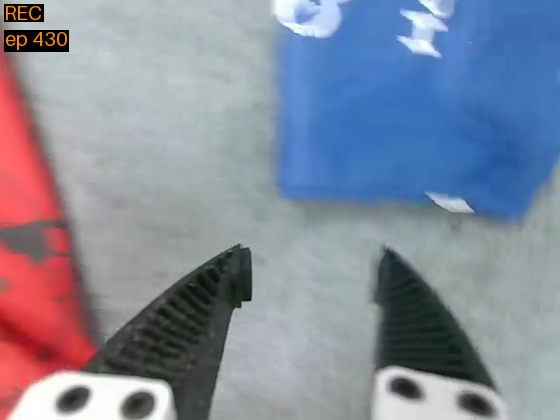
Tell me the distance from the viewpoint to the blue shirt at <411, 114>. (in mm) Around 223 mm
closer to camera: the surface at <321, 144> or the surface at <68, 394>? The surface at <68, 394>
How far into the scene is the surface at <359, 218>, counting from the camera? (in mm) Around 249 mm
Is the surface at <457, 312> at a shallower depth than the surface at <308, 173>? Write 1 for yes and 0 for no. 0
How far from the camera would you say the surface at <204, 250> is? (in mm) Around 244 mm
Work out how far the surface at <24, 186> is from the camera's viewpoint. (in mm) Around 231 mm
